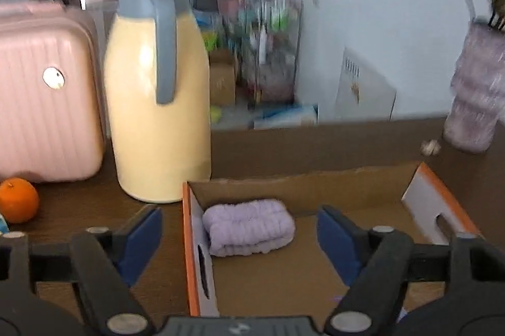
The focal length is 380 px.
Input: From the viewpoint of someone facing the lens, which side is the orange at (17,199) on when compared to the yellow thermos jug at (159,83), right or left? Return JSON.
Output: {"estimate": "right"}
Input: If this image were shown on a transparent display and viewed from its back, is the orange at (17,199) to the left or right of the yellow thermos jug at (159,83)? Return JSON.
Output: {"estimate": "right"}
